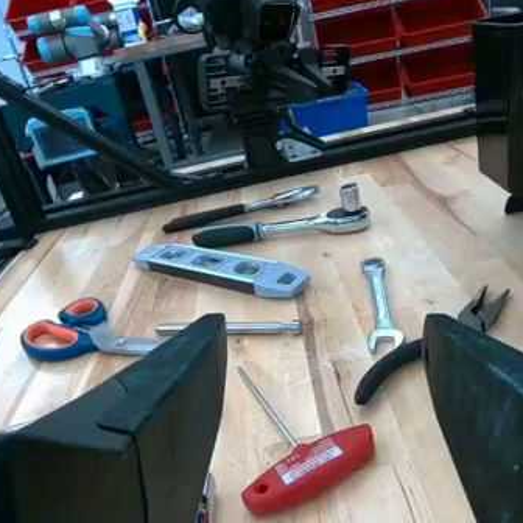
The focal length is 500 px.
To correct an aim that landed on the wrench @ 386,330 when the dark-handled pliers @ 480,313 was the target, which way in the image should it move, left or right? right
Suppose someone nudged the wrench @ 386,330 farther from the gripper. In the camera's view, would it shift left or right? right
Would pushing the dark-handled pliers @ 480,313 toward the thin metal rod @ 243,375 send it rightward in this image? no
